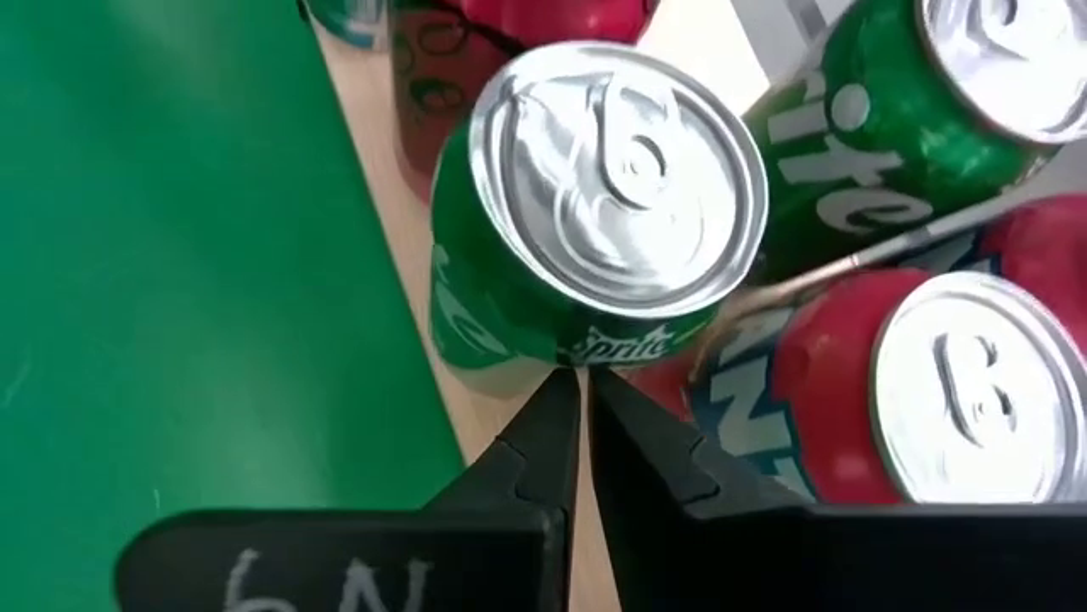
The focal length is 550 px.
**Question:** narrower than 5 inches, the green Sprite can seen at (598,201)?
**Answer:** yep

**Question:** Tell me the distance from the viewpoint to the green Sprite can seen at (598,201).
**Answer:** 3.8 inches

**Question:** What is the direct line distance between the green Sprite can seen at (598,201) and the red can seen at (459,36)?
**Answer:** 2.1 inches

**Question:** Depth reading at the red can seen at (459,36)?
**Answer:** 4.7 inches

